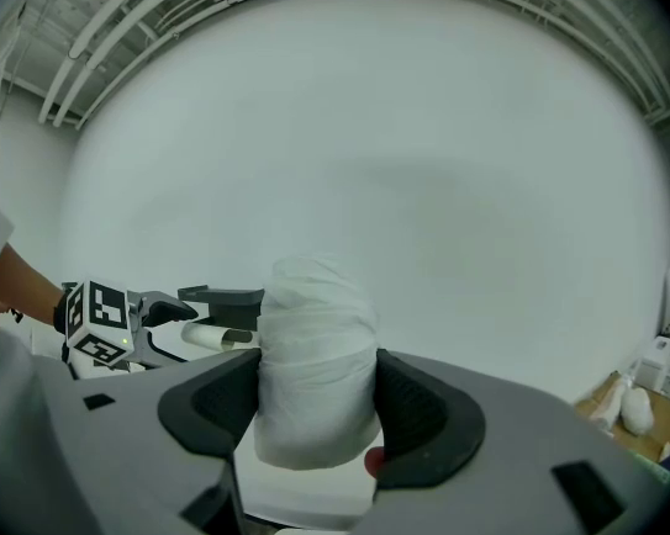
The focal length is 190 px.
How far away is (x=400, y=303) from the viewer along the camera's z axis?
0.326m

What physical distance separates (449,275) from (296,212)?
0.308 meters

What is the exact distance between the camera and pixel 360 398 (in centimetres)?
9.5

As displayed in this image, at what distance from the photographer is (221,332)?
0.893 ft

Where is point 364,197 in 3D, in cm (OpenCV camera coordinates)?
(5.6, -12.8, 33.2)

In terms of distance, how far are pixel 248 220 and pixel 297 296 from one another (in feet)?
1.041

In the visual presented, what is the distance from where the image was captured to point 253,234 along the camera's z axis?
350 millimetres

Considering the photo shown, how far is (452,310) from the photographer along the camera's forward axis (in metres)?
0.317

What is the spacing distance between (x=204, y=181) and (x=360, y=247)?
0.400 meters

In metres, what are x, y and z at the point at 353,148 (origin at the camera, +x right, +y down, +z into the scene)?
(0.041, -0.237, 0.333)

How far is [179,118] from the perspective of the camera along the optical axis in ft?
1.257

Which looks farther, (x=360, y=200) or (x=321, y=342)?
(x=360, y=200)

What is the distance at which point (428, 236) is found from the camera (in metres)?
0.321

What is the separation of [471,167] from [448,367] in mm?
411

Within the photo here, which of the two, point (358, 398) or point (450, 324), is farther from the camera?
point (450, 324)

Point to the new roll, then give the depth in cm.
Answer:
(314, 350), 9.4 cm

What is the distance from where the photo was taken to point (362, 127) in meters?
0.331
